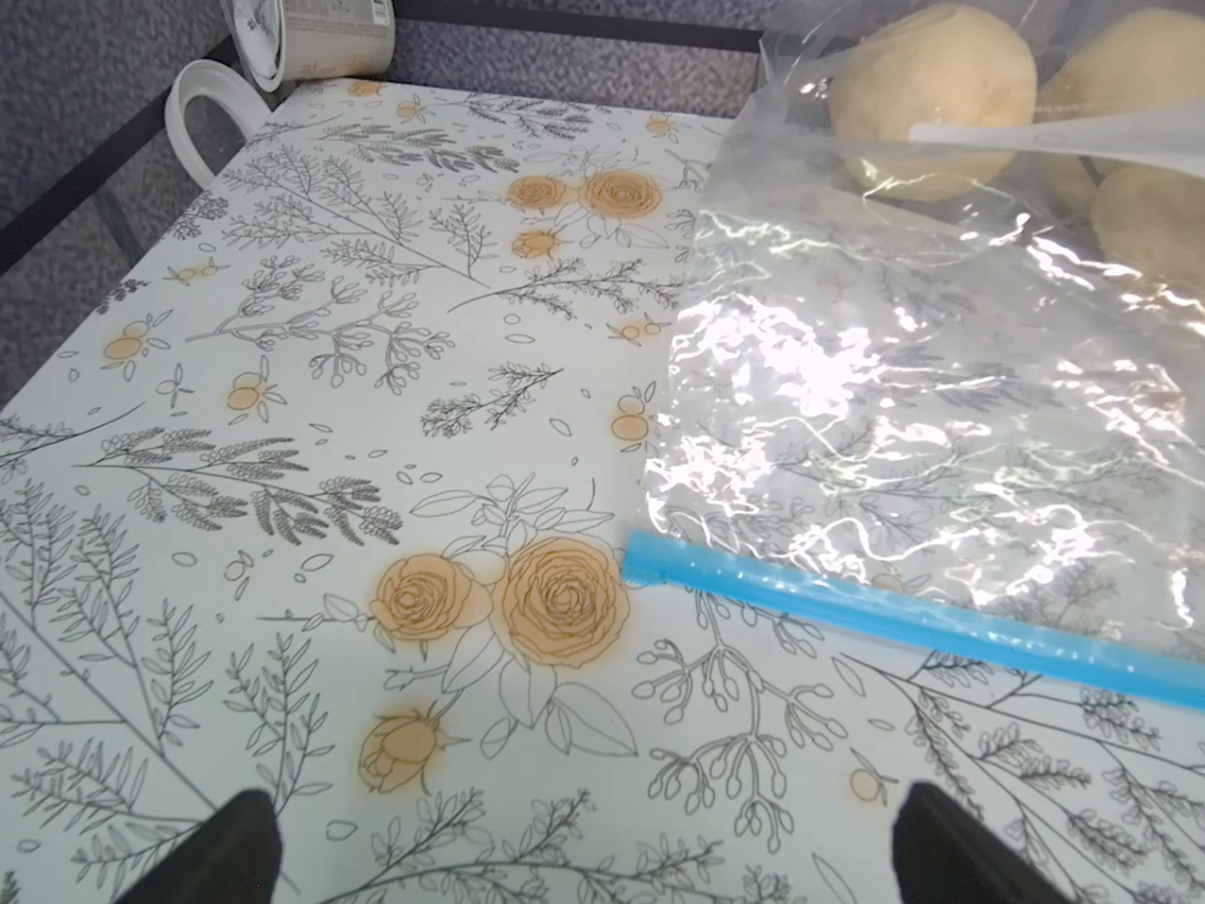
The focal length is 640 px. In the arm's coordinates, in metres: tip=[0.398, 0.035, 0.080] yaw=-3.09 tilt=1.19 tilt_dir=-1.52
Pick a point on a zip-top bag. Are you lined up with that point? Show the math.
Zip-top bag: pixel (934, 402)
Where the gripper would land if lowered straight down: (573, 896)
Error right in the image: about 0.103 m
Error up in the image: about 0.107 m
Image right, in the arm's axes = (cos(yaw), sin(yaw)) = (cos(-3.09), sin(-3.09)) = (-0.999, -0.052)
Image up, in the arm's axes = (-sin(yaw), cos(yaw)) = (0.052, -0.999)
Move = error right * image right + error up * image up = 0.103 * (-0.999, -0.052) + 0.107 * (0.052, -0.999) = (-0.097, -0.112) m
New position = tip + move = (0.398, 0.035) + (-0.097, -0.112) = (0.301, -0.077) m
Distance to move = sqrt((-0.097)^2 + (-0.112)^2) = 0.148 m
Lined up (within 0.02 m)? 0.148 >= 0.02, so no
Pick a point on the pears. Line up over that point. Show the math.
Pears: pixel (934, 88)
Where the gripper would land if lowered straight down: (573, 896)
Error right in the image: about 0.144 m
Error up in the image: about 0.251 m
Image right, in the arm's axes = (cos(yaw), sin(yaw)) = (cos(-3.09), sin(-3.09)) = (-0.999, -0.052)
Image up, in the arm's axes = (-sin(yaw), cos(yaw)) = (0.052, -0.999)
Move = error right * image right + error up * image up = 0.144 * (-0.999, -0.052) + 0.251 * (0.052, -0.999) = (-0.131, -0.258) m
New position = tip + move = (0.398, 0.035) + (-0.131, -0.258) = (0.267, -0.223) m
Distance to move = sqrt((-0.131)^2 + (-0.258)^2) = 0.289 m
Lined up already (within 0.02 m)? 0.289 >= 0.02, so no
